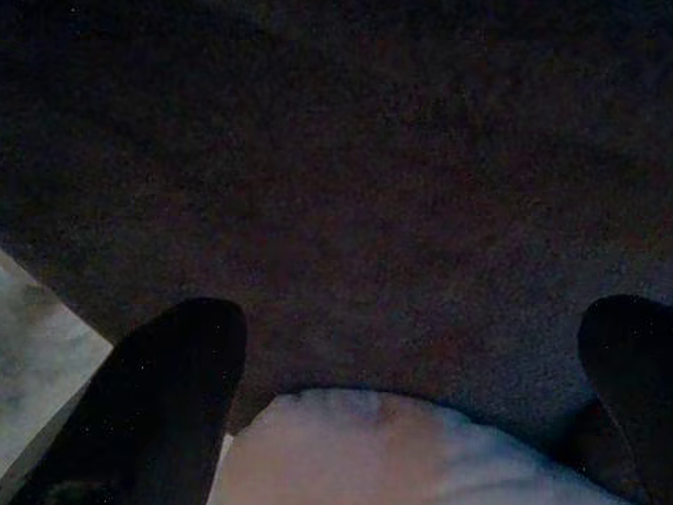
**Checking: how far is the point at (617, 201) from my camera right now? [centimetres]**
approx. 12.8 centimetres

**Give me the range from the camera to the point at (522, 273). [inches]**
approx. 6.1 inches

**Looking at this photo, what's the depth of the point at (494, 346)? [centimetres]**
approx. 18.3 centimetres

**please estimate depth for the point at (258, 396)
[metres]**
approx. 0.230 metres

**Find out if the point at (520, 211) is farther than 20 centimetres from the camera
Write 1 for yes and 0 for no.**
0

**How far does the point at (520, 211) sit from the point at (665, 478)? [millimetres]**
approx. 77 millimetres

